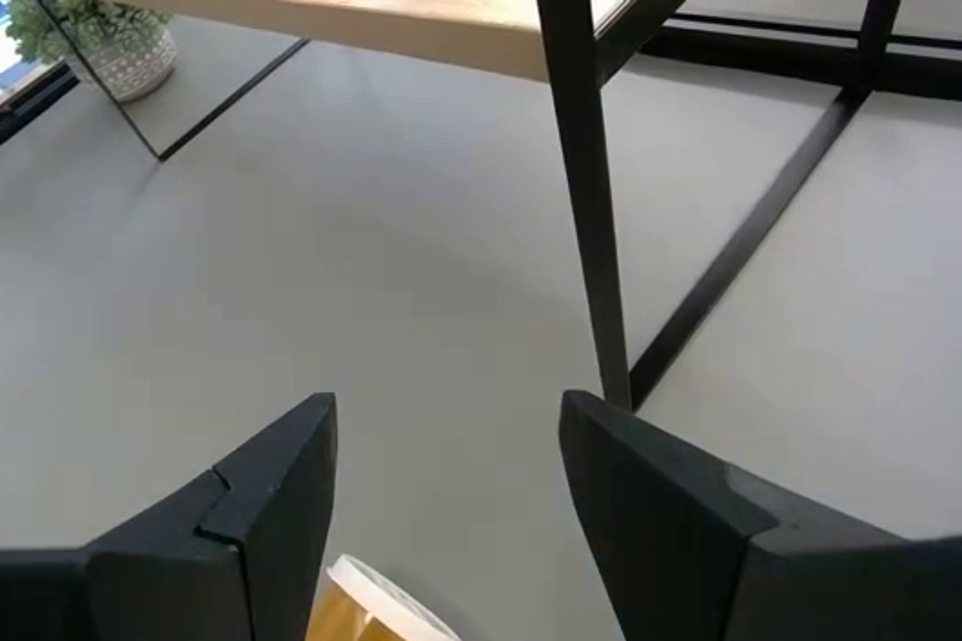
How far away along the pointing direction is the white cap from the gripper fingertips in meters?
0.035
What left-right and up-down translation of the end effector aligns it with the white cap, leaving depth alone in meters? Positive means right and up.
(-0.013, -0.081)
